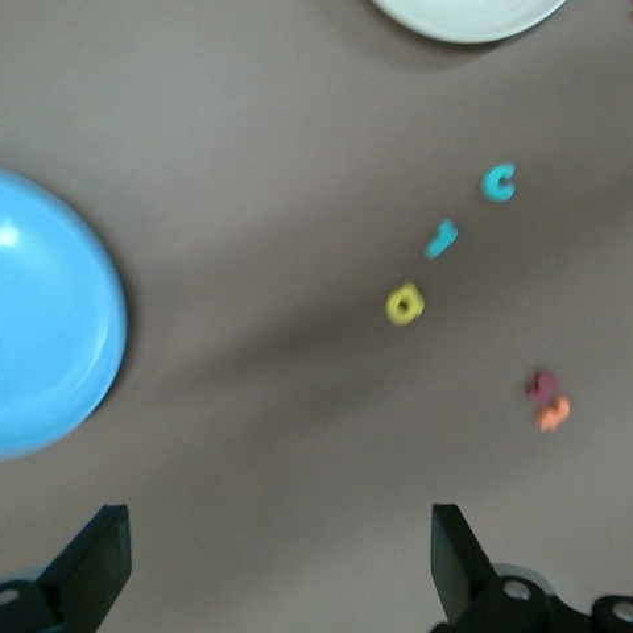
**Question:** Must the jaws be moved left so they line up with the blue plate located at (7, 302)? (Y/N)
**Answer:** Y

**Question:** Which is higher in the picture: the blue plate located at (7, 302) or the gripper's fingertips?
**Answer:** the blue plate located at (7, 302)

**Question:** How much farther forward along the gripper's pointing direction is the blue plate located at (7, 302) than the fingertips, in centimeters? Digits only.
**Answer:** 19.3

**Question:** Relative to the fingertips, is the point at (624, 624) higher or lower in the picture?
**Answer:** lower

